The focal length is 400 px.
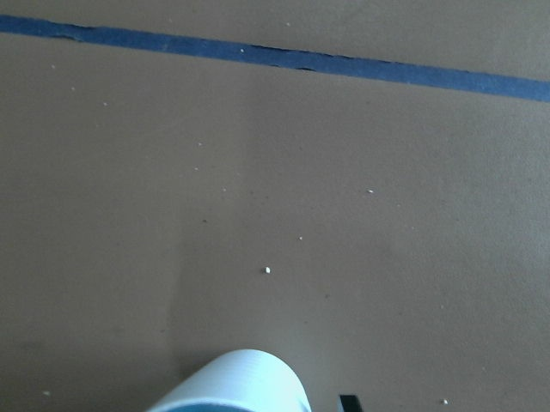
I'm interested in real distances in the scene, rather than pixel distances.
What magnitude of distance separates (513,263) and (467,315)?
34 millimetres

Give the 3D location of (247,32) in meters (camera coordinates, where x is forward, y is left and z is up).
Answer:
(0.209, 0.015, 0.091)

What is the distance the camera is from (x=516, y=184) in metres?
0.195

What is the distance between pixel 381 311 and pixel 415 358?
0.028m

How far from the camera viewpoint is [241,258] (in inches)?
8.03

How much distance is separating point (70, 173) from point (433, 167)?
7.44 inches

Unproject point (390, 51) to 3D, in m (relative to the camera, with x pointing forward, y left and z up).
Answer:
(0.202, -0.058, 0.078)

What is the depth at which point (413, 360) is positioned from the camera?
196 mm

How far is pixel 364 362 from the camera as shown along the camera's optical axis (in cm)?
19.7

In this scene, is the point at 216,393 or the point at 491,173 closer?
the point at 216,393

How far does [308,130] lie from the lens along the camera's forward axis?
0.669 ft

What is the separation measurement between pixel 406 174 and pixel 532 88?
7.5cm

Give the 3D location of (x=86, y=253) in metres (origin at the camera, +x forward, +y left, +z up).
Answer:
(0.210, 0.100, -0.026)

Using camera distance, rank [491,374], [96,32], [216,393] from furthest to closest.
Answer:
[96,32] → [491,374] → [216,393]

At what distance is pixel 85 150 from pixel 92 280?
6.9 centimetres

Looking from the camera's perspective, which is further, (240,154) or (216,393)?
(240,154)

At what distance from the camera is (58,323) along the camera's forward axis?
21.0 centimetres

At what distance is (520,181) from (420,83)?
6.9 cm

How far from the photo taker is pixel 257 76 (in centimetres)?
20.7

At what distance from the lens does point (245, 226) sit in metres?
0.205

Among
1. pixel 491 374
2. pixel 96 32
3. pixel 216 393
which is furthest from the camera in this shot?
pixel 96 32

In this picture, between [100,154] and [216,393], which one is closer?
[216,393]

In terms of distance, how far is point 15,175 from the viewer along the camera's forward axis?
0.215 meters
